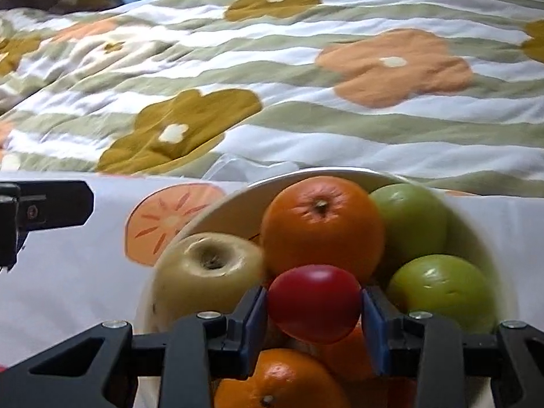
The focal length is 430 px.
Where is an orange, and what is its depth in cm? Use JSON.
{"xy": [322, 220], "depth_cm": 19.0}
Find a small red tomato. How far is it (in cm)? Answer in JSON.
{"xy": [316, 304], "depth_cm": 13.1}
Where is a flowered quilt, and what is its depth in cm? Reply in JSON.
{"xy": [474, 84], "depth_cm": 70.7}
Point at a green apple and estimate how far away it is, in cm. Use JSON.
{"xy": [438, 283], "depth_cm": 19.0}
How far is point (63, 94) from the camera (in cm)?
92.2
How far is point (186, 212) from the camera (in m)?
0.321
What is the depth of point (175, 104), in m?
0.778
